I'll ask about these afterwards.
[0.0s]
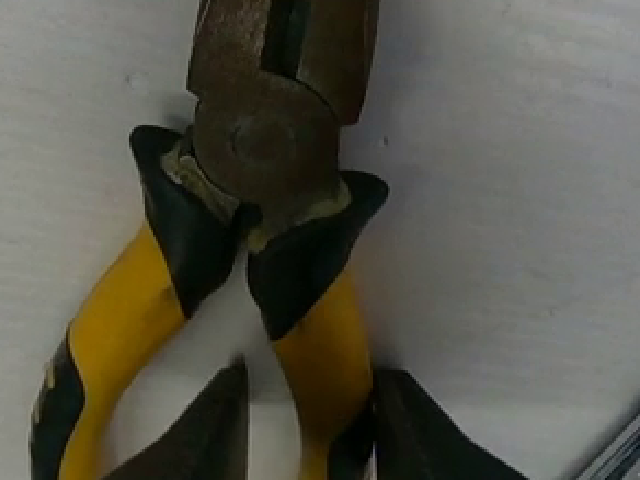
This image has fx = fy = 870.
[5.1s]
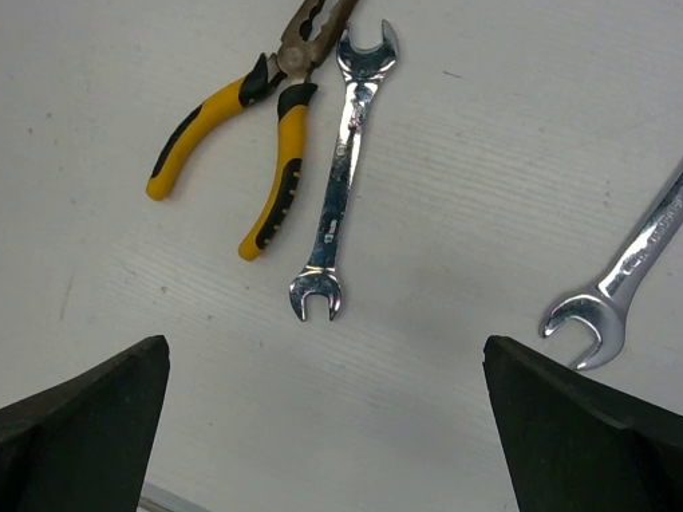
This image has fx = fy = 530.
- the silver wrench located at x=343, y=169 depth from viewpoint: 0.275 m
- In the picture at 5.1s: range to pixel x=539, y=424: 0.110 m
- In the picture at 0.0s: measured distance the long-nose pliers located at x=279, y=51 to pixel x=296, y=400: 0.057 m
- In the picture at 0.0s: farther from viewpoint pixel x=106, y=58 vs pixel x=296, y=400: pixel x=296, y=400
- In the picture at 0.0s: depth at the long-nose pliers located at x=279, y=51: 0.100 m
